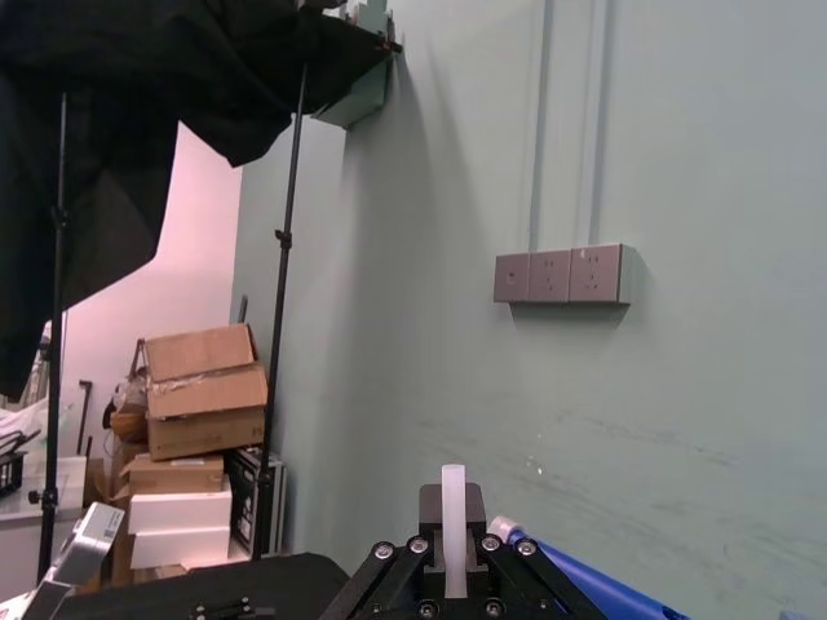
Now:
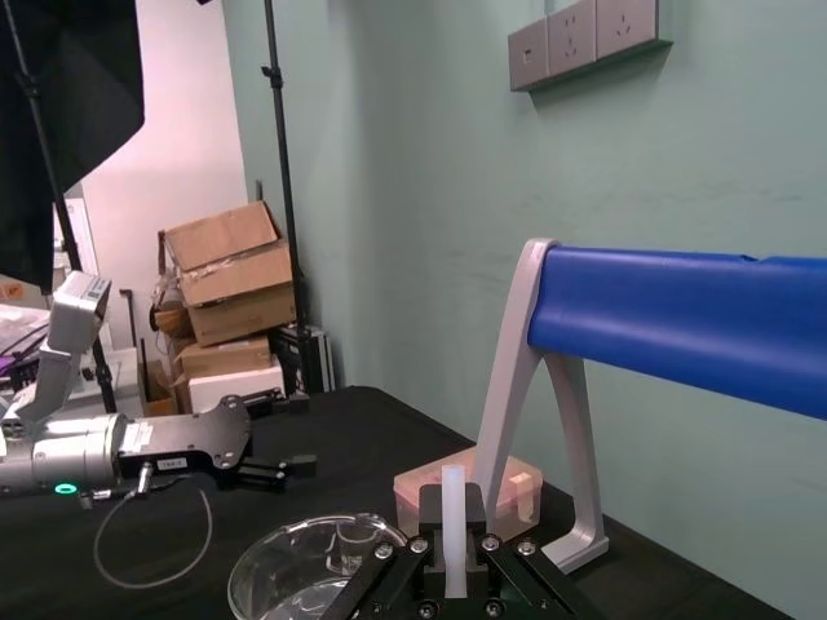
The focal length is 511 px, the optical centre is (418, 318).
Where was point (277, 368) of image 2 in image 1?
[227, 493]
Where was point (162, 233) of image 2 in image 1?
[141, 341]
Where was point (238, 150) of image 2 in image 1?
[231, 263]
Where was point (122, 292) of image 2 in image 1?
[81, 383]
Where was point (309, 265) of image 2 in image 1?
[279, 391]
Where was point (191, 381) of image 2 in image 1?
[134, 497]
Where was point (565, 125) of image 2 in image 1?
[536, 341]
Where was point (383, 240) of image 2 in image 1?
[357, 390]
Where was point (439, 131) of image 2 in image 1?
[426, 309]
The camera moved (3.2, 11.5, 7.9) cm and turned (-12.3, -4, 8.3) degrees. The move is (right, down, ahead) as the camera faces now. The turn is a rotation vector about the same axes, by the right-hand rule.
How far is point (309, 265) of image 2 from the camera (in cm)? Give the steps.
Match in image 1: (279, 391)
Lens distortion: small
Corrected for the turn = (279, 391) rotated by (12.3, 4, -8.3) degrees = (322, 297)
Shift in y = 297 - 265 = 32 px
Pixels from centre = 297 - 318 = -21 px
Depth = (focal length * move down - pixels from centre * move ahead) / shift = (511 * 11.5 - (-21) * 7.9) / 32 = (5876.5 - (-165.9)) / 32 = 6042.4 / 32 = 188.8 cm
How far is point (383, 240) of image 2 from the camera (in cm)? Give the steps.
Match in image 1: (357, 390)
Lens distortion: small
Corrected for the turn = (357, 390) rotated by (12.3, 4, -8.3) degrees = (396, 285)
Shift in y = 285 - 240 = 45 px
Pixels from centre = 285 - 318 = -33 px
Depth = (focal length * move down - pixels from centre * move ahead) / shift = (511 * 11.5 - (-33) * 7.9) / 45 = (5876.5 - (-260.7)) / 45 = 6137.2 / 45 = 136.4 cm
